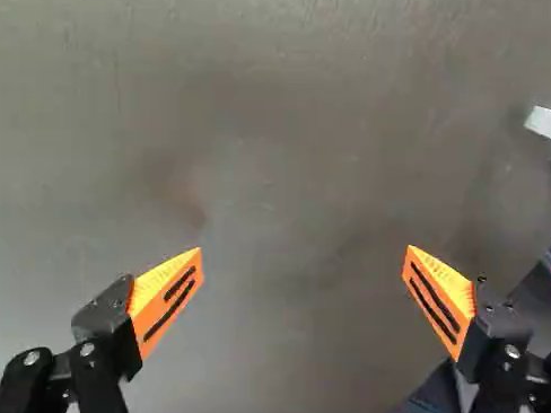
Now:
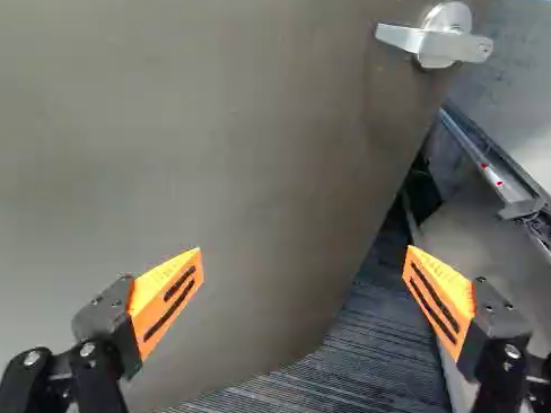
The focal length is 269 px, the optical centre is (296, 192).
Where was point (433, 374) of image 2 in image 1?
out of view
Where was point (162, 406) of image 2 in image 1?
out of view
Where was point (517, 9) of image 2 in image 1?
out of view
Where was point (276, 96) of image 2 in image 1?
[352, 186]
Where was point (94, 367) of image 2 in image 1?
on the gripper
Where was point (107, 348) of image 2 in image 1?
on the gripper
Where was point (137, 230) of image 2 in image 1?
hidden
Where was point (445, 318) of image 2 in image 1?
on the gripper
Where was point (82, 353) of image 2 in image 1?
on the gripper
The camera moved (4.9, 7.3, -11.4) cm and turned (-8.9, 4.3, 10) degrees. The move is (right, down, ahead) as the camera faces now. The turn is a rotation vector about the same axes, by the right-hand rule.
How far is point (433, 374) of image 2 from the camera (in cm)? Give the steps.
Match in image 1: out of view, so can't triangulate
Depth ≈ 99.2 cm
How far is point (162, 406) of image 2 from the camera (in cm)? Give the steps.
Match in image 1: out of view, so can't triangulate
Depth ≈ 76.1 cm
